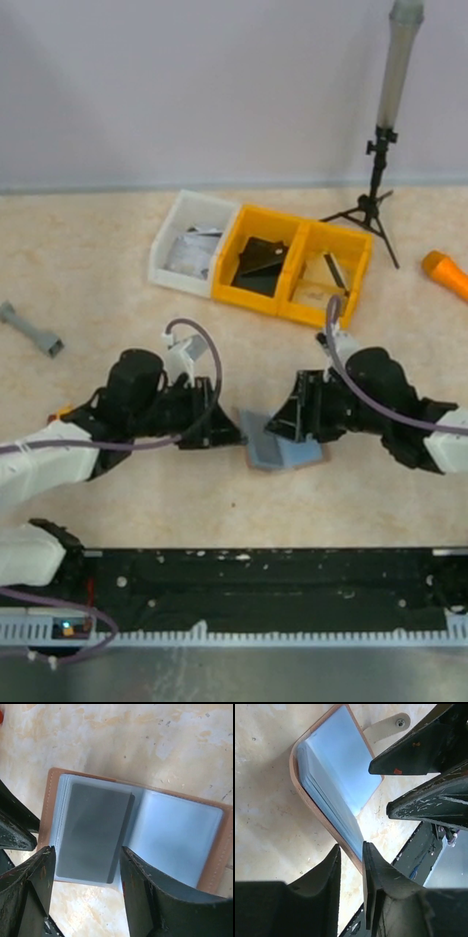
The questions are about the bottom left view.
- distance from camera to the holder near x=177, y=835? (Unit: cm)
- The camera is 16.5 centimetres from the holder near x=177, y=835.
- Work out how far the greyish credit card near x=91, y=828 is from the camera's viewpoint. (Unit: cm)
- About 17.7 centimetres from the camera.
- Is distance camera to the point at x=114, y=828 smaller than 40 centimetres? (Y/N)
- Y
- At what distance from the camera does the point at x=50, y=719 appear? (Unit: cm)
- Roughly 25.7 centimetres from the viewpoint.
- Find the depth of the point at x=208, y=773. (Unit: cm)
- That's 15.8 centimetres.
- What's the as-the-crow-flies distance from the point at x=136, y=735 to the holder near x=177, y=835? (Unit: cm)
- Best guess: 9.4 centimetres.
